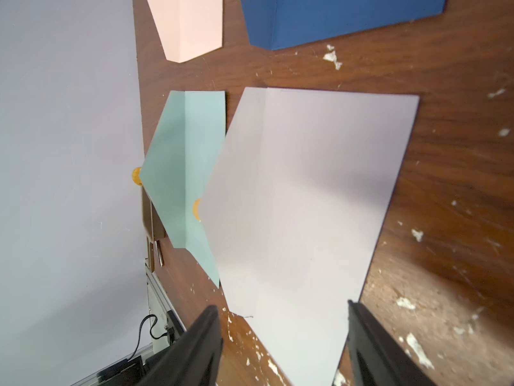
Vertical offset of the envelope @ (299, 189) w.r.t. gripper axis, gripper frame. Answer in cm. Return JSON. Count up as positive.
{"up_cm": 1.5}
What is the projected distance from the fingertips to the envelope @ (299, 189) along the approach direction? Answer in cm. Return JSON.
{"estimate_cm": 9.0}
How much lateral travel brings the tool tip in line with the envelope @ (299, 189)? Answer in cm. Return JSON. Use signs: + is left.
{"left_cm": -1.8}
